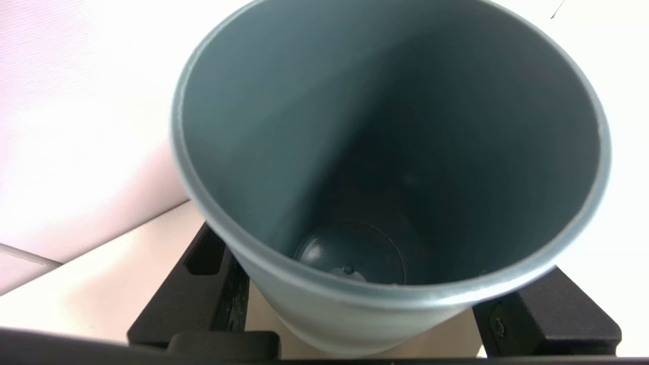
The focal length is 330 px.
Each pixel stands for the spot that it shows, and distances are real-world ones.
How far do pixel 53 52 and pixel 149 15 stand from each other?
33 millimetres

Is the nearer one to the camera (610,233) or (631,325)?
(631,325)

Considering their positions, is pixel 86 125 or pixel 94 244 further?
pixel 94 244

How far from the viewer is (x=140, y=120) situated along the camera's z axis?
5.76 inches

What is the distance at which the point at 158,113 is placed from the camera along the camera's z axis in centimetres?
14.9

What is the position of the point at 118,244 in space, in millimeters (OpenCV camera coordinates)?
(-123, 39, 197)

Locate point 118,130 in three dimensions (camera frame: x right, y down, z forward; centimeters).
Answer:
(-9.0, -2.2, 14.4)

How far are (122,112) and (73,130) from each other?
2.0 cm

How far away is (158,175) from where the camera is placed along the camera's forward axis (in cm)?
17.9

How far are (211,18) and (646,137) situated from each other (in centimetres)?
28.7

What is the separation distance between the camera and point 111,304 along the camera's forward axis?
0.587 feet

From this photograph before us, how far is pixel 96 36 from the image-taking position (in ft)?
0.363

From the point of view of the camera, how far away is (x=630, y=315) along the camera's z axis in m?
0.171

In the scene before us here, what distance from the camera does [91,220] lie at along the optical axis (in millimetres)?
179

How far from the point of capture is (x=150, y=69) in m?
0.130

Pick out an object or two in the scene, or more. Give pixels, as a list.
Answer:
- cup (390, 167)

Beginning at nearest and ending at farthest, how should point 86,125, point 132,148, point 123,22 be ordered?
1. point 123,22
2. point 86,125
3. point 132,148

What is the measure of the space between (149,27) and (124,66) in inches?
0.73
